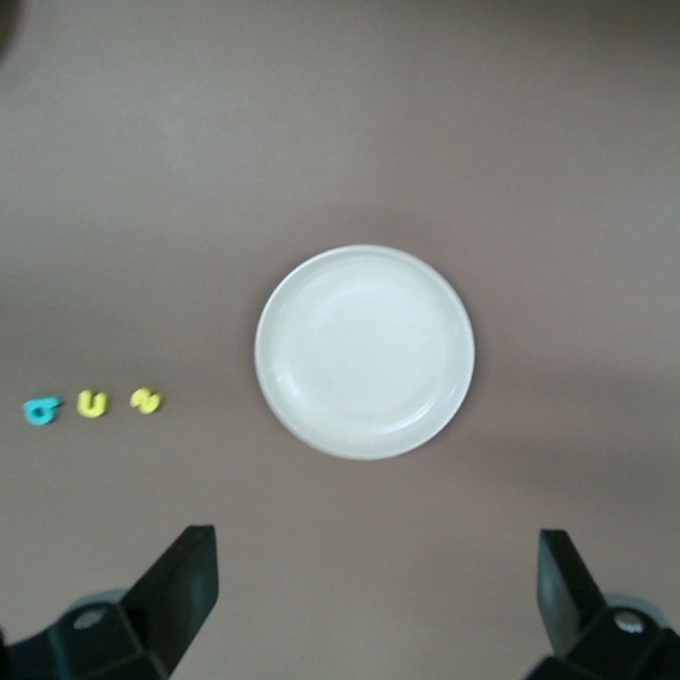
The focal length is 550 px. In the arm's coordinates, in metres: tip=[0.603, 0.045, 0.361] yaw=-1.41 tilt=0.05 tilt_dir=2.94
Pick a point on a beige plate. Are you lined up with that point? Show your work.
Beige plate: pixel (363, 353)
Where the gripper would land: (410, 343)
Gap right in the picture ≈ -0.044 m
Gap up in the picture ≈ -0.010 m
Picture right, in the arm's axes = (cos(yaw), sin(yaw)) = (cos(-1.41), sin(-1.41)) = (0.160, -0.987)
Picture up, in the arm's axes = (-sin(yaw), cos(yaw)) = (0.987, 0.160)
Move = gap right × picture right + gap up × picture up = -0.044 × (0.160, -0.987) + (-0.010) × (0.987, 0.160) = (-0.017, 0.042) m
Target = tip + move = (0.603, 0.045) + (-0.017, 0.042) = (0.586, 0.087) m
Length of the move = √((-0.017)² + 0.042²) = 0.045 m
Lined up (within 0.02 m)? 0.045 ≥ 0.02, so no
